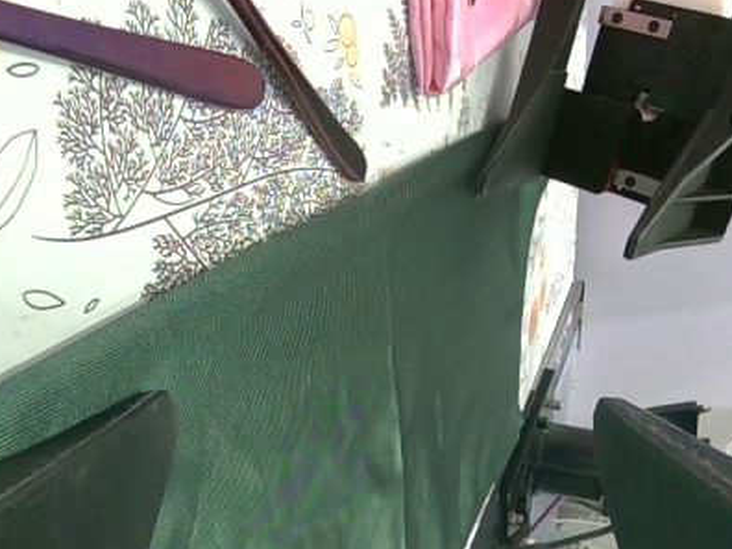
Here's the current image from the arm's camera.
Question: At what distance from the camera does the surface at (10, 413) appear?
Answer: Roughly 4.7 inches.

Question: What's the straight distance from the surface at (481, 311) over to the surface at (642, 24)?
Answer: Roughly 6.7 inches.

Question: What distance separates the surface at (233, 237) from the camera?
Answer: Roughly 7.0 inches.

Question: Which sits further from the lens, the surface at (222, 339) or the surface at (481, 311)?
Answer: The surface at (481, 311).

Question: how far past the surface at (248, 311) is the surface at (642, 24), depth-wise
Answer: Roughly 7.5 inches.

